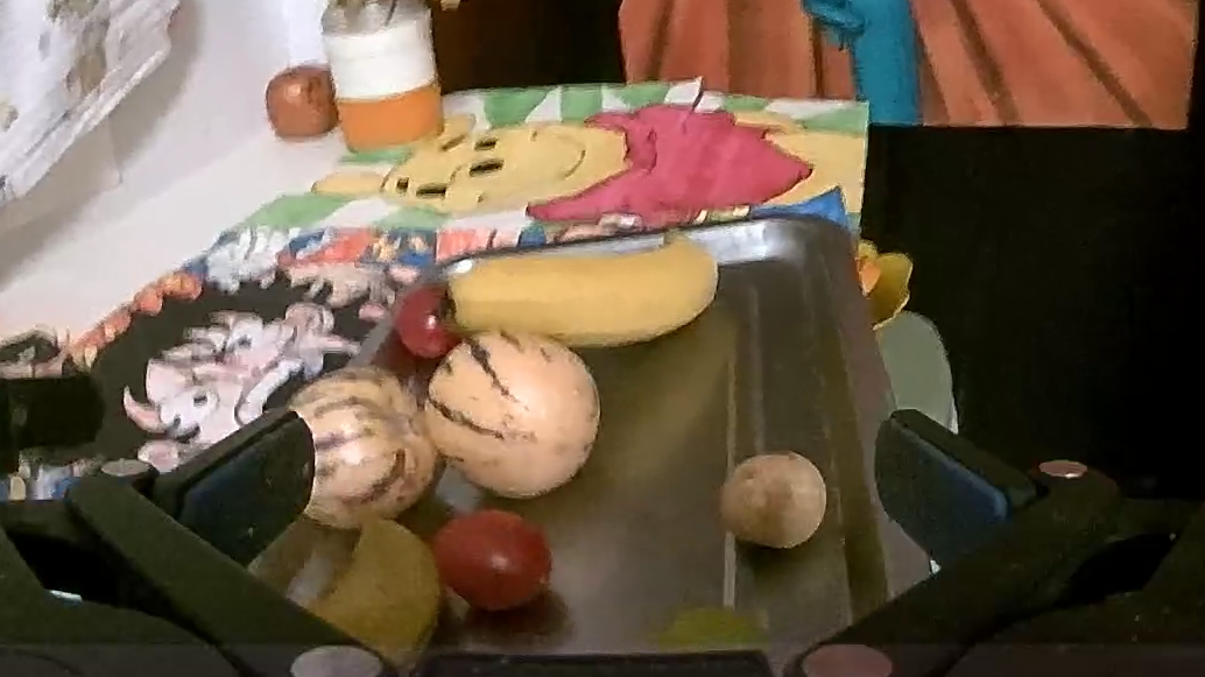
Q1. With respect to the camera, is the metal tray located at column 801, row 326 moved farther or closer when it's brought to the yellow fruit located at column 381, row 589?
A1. Closer.

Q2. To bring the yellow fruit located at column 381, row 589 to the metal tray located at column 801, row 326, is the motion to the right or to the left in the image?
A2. Right.

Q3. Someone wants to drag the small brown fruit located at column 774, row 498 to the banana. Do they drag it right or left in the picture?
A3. Left.

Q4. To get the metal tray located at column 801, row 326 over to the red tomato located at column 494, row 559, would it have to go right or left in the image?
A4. Left.

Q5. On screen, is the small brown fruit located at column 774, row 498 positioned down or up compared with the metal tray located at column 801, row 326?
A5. Down.

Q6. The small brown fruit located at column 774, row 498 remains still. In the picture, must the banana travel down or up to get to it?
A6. Down.

